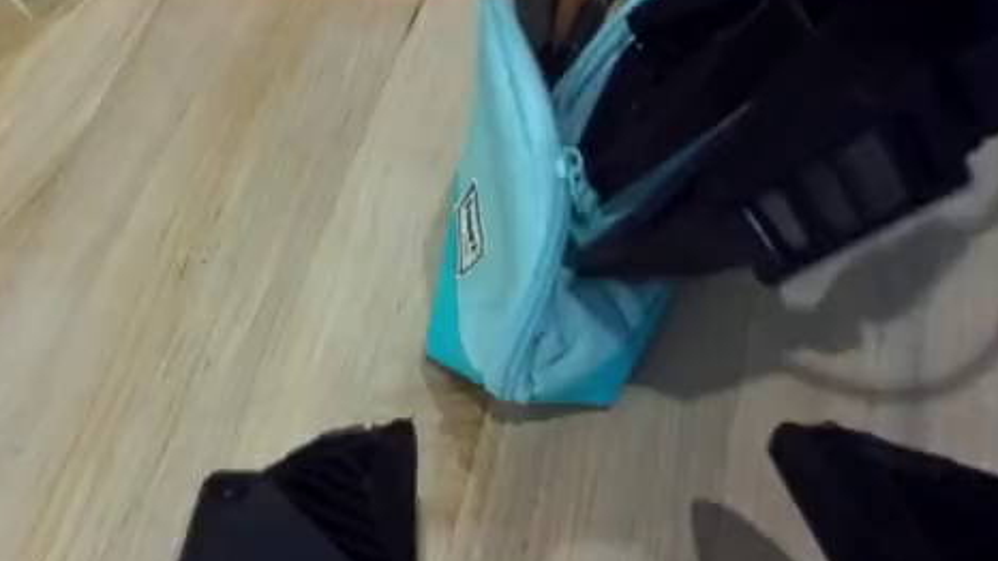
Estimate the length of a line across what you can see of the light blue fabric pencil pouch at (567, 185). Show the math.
True span ≈ 12.1 cm
Opposite edges: (534, 400), (590, 43)
Apparent span = sqrt((590 - 534)^2 + (400 - 43)^2) = 361 px
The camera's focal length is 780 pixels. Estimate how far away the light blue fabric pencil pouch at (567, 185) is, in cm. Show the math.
Distance = focal length * true span / apparent span = 780 * 12.1 / 361 = 26.1 cm
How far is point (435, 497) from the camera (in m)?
0.291
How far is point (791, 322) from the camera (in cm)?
31.0
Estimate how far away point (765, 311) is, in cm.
31.2
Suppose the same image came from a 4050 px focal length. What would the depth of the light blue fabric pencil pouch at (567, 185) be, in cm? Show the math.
Distance = focal length * true span / apparent span = 4050 * 12.1 / 361 = 135.7 cm
